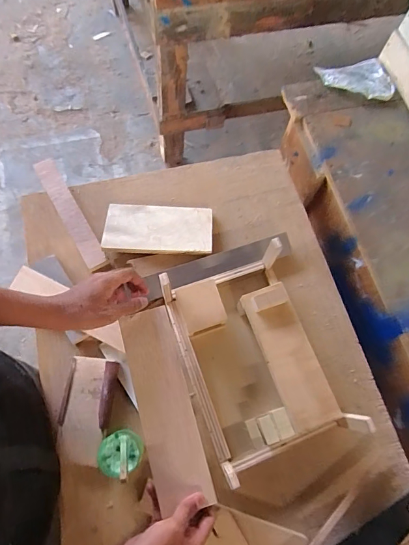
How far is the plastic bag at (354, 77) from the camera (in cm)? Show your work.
Opposite edges: (313, 67), (396, 90)
Physical size ≈ 19.5 cm
Size in pixels = sqrt((396 - 313)^2 + (90 - 67)^2) = 86 px
Focal length ≈ 360 px
Distance = focal length * physical size / size in pixels = 360 * 19.5 / 86 = 81.6 cm
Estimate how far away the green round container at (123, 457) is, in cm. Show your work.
Opposite edges: (122, 429), (122, 480)
Physical size ≈ 7.5 cm
Size in pixels = 480 - 429 = 51 px
Distance = focal length * physical size / size in pixels = 360 * 7.5 / 51 = 52.9 cm
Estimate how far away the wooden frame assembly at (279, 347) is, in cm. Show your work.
Opposite edges: (216, 254), (297, 444)
Physical size ≈ 32.2 cm
Size in pixels = sqrt((297 - 216)^2 + (444 - 254)^2) = 207 px
Distance = focal length * physical size / size in pixels = 360 * 32.2 / 207 = 56.0 cm
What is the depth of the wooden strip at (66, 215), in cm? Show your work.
Opposite edges: (41, 161), (101, 269)
Physical size ≈ 23.0 cm
Size in pixels = sqrt((101 - 41)^2 + (269 - 161)^2) = 124 px
Distance = focal length * physical size / size in pixels = 360 * 23.0 / 124 = 66.8 cm
